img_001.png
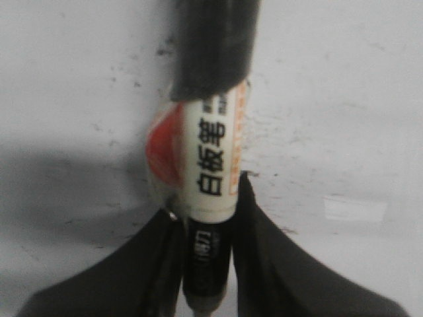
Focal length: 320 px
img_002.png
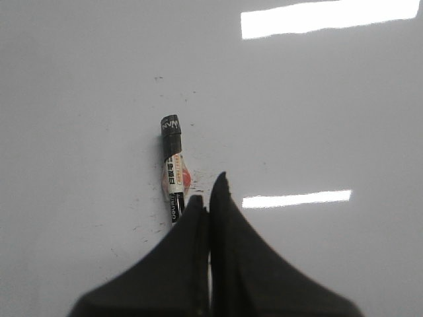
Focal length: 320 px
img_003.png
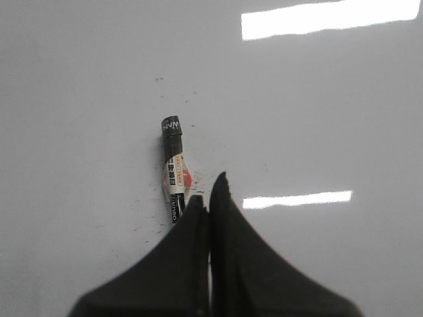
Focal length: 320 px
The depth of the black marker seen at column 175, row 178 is 32.2 cm.
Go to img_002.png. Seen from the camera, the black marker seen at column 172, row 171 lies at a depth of 32.2 cm.
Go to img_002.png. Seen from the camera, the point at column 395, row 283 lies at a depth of 31.4 cm.
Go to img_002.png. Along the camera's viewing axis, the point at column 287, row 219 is 33.2 cm out.
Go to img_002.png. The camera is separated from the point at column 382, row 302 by 31.0 cm.
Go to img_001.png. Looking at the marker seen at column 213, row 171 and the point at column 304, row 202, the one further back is the point at column 304, row 202.
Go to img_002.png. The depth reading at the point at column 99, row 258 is 32.9 cm.
